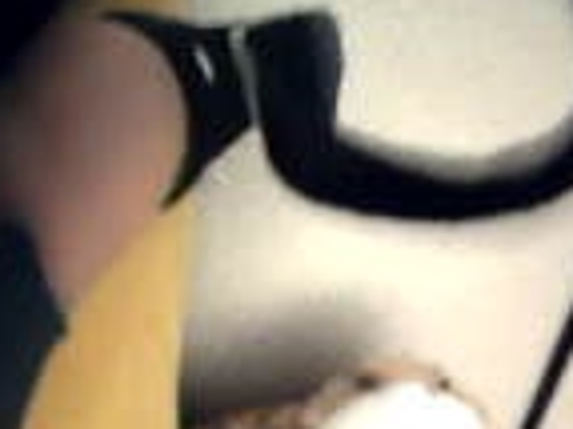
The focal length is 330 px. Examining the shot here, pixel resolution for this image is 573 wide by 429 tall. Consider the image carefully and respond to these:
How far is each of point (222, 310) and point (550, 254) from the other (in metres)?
0.119

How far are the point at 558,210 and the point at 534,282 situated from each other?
0.031m

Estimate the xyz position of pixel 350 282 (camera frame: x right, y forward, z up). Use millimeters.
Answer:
(17, 88, -19)

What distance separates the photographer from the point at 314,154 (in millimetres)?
87

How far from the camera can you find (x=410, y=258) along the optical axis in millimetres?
90

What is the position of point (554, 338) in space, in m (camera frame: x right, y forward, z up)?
(0.116, 0.102, -0.048)

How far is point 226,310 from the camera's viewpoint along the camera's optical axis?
0.085 meters

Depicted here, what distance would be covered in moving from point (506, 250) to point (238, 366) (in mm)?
96

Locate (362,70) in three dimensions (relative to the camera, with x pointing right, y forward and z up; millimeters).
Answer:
(18, 85, 41)

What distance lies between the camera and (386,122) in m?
0.086

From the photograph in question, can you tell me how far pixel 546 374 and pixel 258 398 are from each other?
13.4 cm

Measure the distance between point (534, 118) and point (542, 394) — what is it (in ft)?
0.438

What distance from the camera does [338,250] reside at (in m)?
0.087

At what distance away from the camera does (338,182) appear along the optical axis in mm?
88

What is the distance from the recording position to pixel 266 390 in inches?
3.48

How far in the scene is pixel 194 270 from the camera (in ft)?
0.279

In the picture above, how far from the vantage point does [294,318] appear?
8.6cm
